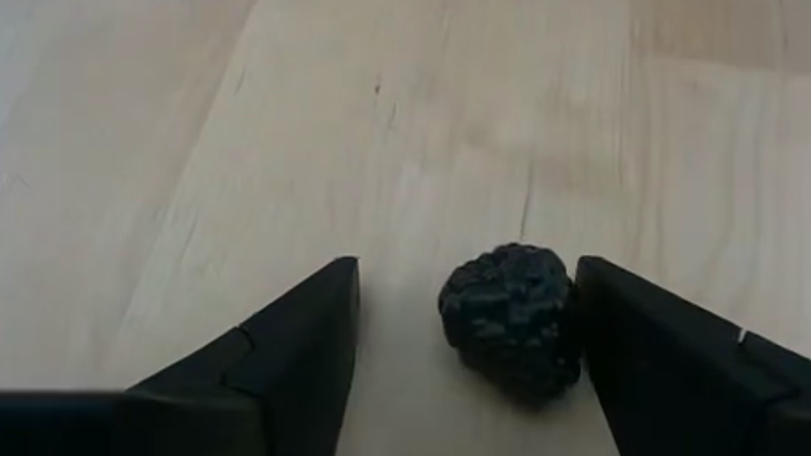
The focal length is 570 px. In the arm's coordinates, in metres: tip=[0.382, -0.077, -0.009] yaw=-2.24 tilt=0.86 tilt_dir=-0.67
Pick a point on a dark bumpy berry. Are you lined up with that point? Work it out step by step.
Dark bumpy berry: pixel (512, 316)
Where the gripper would land, going straight down: (455, 286)
Error right in the picture ≈ 0.006 m
Error up in the picture ≈ -0.011 m
Picture right, in the arm's axes = (cos(yaw), sin(yaw)) = (cos(-2.24), sin(-2.24)) = (-0.620, -0.784)
Picture up, in the arm's axes = (-sin(yaw), cos(yaw)) = (0.784, -0.620)
Move = error right · picture right + error up · picture up = 0.006 · (-0.620, -0.784) + (-0.011) · (0.784, -0.620) = (-0.012, 0.002) m
Target = tip + move = (0.382, -0.077) + (-0.012, 0.002) = (0.370, -0.075) m
Length of the move = √((-0.012)² + 0.002²) = 0.012 m
Lined up (within 0.02 m)? 0.012 < 0.02, so yes
